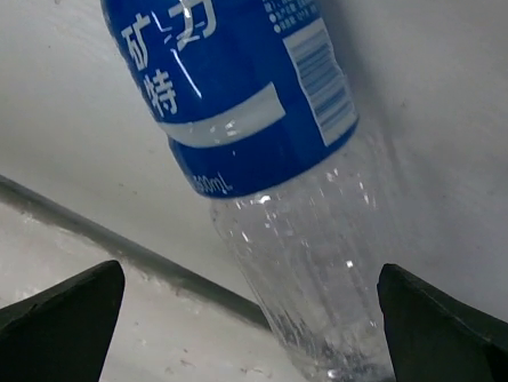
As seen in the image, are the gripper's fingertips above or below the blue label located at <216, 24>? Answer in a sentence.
In the image, the gripper's fingertips are below the blue label located at <216, 24>.
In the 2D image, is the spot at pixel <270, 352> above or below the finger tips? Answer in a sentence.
The spot at pixel <270, 352> appears below the finger tips in the 2D image.
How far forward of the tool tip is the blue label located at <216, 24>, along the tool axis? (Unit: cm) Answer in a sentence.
Only counting the approach direction, the blue label located at <216, 24> is forward of the fingertip plane by 2.7cm.
